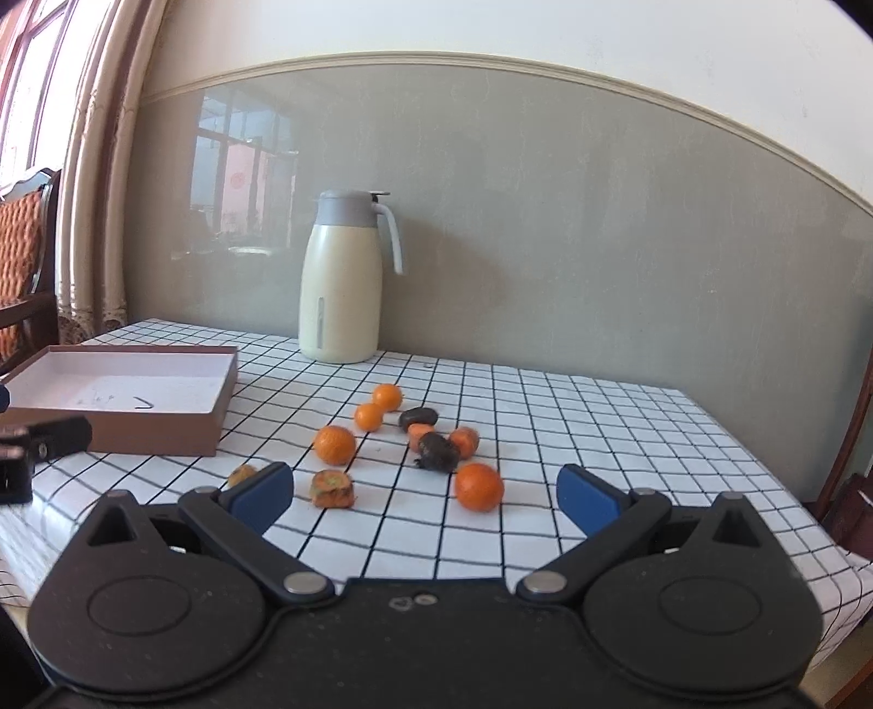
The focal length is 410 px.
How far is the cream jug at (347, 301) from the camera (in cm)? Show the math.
Actual size: about 27.3 cm
Endpoints: (339, 363), (363, 192)
Apparent size = sqrt((363 - 339)^2 + (363 - 192)^2) = 173 px
Depth = focal length * actual size / apparent size = 410 * 27.3 / 173 = 64.7 cm
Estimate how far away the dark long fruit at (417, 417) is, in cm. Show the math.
Actual size: about 4.5 cm
Endpoints: (398, 423), (437, 413)
Apparent size = sqrt((437 - 398)^2 + (423 - 413)^2) = 40 px
Depth = focal length * actual size / apparent size = 410 * 4.5 / 40 = 46.1 cm
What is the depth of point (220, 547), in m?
0.064
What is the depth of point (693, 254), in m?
0.630
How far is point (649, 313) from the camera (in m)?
0.675
